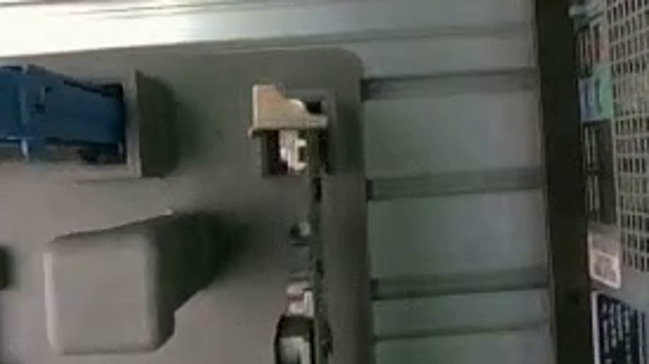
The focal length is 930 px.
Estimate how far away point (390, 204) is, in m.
0.37
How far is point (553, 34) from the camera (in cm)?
35.3
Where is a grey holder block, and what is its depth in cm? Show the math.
Pixel: (121, 282)
Endpoints: (128, 226), (138, 351)
Size in the image = √((138 − 128)² + (351 − 226)²) = 125 px
Real size ≈ 3.0 cm
Distance from the camera = focal length × real size / size in the image = 930 × 3.0 / 125 = 22.3 cm
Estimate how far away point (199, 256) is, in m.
0.34
